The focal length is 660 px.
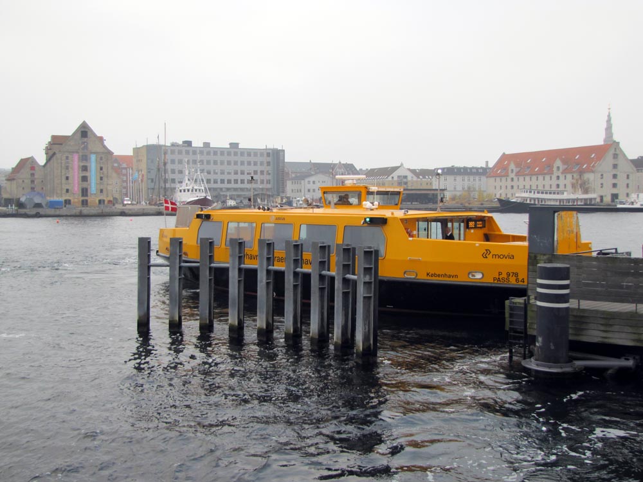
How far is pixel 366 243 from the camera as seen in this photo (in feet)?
57.6

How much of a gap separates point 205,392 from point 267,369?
67.0 inches

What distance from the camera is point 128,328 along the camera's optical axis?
17.4 meters

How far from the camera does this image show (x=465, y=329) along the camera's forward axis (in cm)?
1631

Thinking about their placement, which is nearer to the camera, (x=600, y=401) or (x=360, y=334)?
(x=600, y=401)

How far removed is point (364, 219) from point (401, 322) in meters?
2.86

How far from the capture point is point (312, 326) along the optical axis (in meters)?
14.4

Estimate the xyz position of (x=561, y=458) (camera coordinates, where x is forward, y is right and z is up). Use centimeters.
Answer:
(891, 324, -294)

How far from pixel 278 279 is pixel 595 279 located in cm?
1048

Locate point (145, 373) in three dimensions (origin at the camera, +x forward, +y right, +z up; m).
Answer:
(12.92, -3.45, -2.60)

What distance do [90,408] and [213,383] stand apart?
2216mm

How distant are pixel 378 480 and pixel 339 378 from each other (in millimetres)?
3940

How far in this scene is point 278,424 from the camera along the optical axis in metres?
10.2

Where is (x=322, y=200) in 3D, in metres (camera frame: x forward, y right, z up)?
(20.95, 0.03, 1.30)

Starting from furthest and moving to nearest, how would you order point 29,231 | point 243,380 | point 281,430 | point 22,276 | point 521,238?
point 29,231 > point 22,276 > point 521,238 > point 243,380 > point 281,430

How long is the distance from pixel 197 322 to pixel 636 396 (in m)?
10.9

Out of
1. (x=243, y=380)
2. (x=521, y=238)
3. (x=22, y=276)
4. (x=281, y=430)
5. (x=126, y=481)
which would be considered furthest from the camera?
(x=22, y=276)

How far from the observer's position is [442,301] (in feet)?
54.2

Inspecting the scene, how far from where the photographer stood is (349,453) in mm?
9148

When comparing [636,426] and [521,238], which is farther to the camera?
[521,238]

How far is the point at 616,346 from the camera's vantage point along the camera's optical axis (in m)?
11.7

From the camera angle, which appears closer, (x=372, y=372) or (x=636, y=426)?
(x=636, y=426)

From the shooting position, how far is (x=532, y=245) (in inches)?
480
